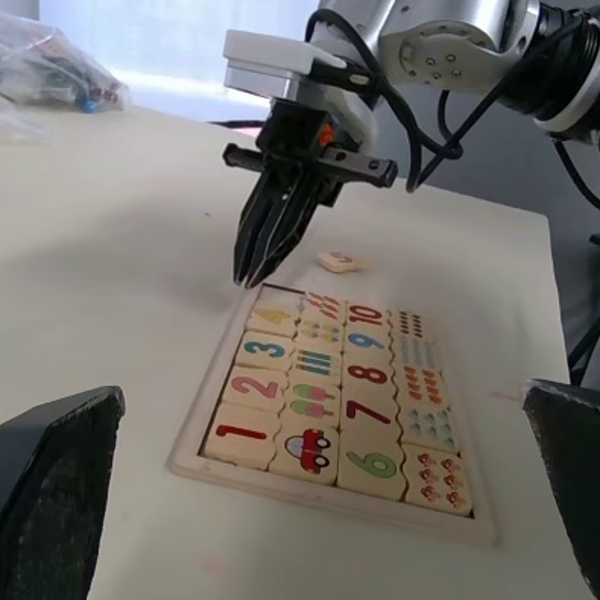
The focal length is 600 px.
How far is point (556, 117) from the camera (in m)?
0.362
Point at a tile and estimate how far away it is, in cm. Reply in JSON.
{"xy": [240, 439], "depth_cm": 24.7}
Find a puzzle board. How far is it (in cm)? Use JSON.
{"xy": [327, 409], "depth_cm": 28.0}
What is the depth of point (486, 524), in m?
0.236
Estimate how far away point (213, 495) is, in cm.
21.6
